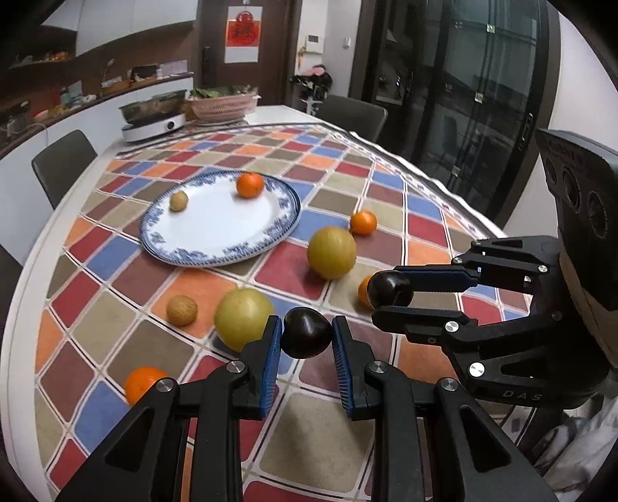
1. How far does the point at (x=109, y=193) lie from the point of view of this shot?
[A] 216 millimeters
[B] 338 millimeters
[B] 338 millimeters
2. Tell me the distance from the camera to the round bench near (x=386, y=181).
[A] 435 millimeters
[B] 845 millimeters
[A] 435 millimeters
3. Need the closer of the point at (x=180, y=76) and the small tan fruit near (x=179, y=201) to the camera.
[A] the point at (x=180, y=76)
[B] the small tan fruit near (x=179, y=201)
[B] the small tan fruit near (x=179, y=201)
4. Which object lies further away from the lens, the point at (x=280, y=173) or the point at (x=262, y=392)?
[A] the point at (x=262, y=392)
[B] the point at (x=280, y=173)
[B] the point at (x=280, y=173)
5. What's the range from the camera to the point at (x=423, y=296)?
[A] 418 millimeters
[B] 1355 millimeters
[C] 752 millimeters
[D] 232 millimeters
[D] 232 millimeters
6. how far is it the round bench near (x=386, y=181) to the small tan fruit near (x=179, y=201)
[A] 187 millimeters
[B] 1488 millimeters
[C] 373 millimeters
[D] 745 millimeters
[C] 373 millimeters
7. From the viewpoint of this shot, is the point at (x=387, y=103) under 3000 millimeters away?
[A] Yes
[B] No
[A] Yes
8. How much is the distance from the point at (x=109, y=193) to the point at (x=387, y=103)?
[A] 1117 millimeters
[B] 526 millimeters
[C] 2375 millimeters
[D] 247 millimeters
[C] 2375 millimeters
